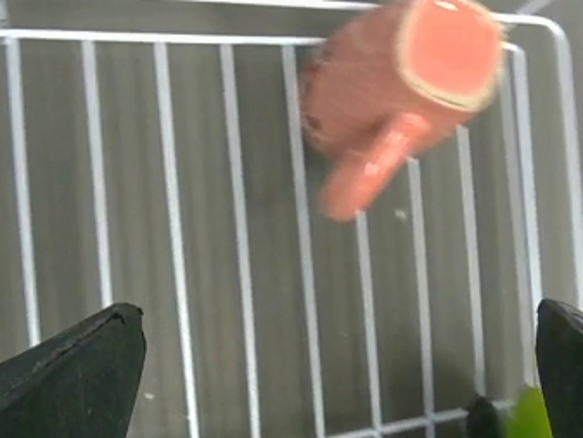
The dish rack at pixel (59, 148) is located 20 centimetres from the end effector's fingertips.
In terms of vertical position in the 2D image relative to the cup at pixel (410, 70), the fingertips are further down.
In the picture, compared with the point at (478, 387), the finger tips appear higher.
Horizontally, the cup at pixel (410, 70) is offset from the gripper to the right.
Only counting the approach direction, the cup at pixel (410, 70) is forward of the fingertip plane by 12 centimetres.
